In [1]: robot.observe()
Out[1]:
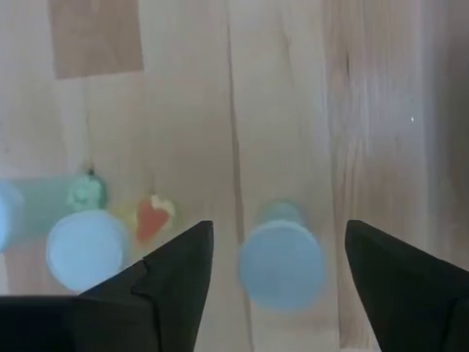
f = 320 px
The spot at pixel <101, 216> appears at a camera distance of 103 mm.
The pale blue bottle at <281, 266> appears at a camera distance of 95 mm.
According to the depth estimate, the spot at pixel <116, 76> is 161 mm from the camera.
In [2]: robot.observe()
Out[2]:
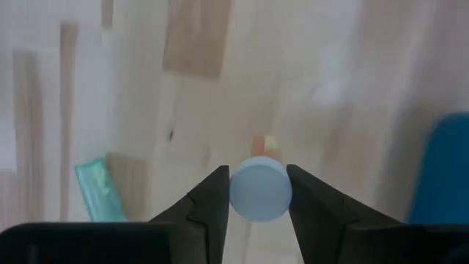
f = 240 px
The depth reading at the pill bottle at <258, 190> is 95 mm.
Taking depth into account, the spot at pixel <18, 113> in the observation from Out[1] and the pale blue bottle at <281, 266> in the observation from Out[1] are 158 mm apart.
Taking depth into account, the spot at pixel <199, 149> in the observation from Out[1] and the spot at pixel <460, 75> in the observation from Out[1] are 125 mm apart.
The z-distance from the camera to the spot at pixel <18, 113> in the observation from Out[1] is 170 mm.
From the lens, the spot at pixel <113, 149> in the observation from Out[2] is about 203 mm away.
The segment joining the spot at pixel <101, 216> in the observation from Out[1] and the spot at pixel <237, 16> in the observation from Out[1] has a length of 109 mm.
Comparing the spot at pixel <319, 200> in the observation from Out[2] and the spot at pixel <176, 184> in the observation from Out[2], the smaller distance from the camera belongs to the spot at pixel <319, 200> in the observation from Out[2].
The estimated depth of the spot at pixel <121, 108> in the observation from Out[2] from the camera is 196 mm.
